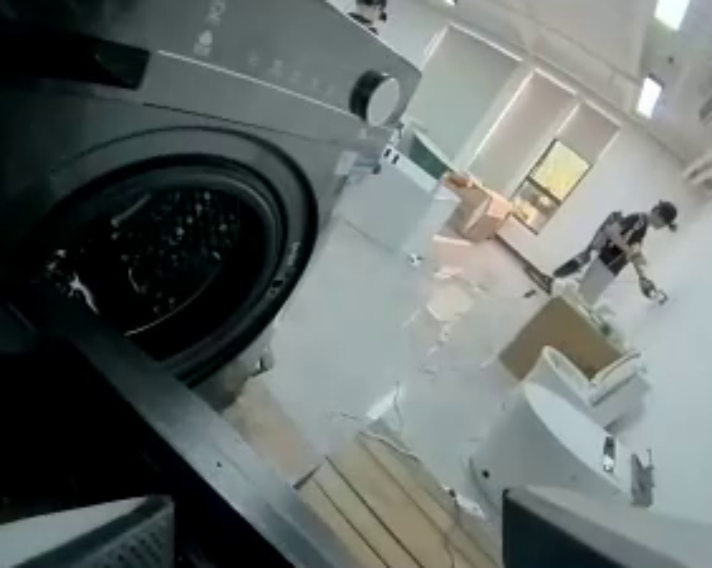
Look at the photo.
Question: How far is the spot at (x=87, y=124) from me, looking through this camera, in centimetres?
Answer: 24.3 centimetres

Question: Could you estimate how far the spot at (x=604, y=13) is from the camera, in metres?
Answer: 2.907 metres

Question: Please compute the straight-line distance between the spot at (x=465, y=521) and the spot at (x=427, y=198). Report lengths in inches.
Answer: 92.2 inches

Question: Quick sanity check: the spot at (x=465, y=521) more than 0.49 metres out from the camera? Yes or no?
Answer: yes

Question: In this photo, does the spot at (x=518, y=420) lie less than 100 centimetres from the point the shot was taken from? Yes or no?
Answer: no

